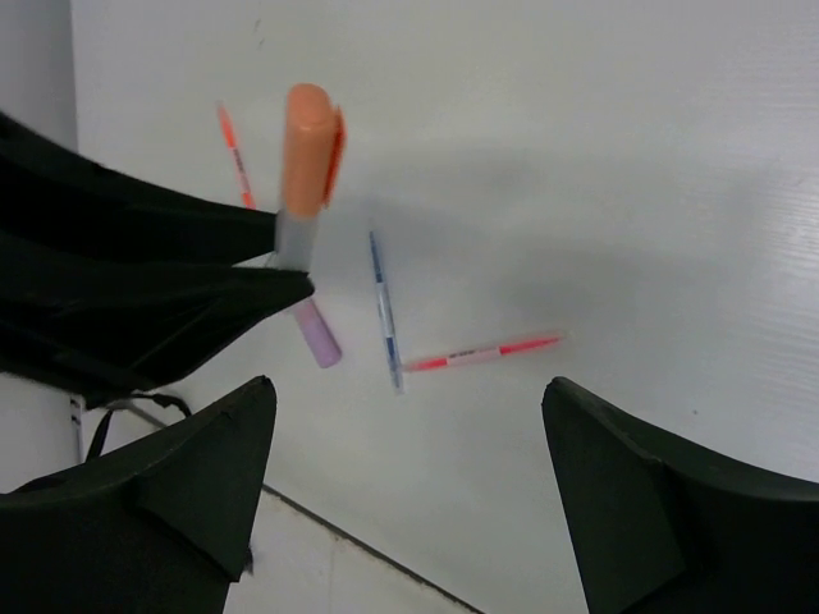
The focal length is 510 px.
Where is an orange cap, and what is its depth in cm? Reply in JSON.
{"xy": [314, 122], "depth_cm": 16.1}
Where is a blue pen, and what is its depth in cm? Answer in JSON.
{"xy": [385, 312], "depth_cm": 44.2}
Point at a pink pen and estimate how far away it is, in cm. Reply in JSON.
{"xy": [541, 342], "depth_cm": 37.2}
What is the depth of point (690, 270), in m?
0.313
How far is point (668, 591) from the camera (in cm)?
7.9
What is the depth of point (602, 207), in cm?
33.5
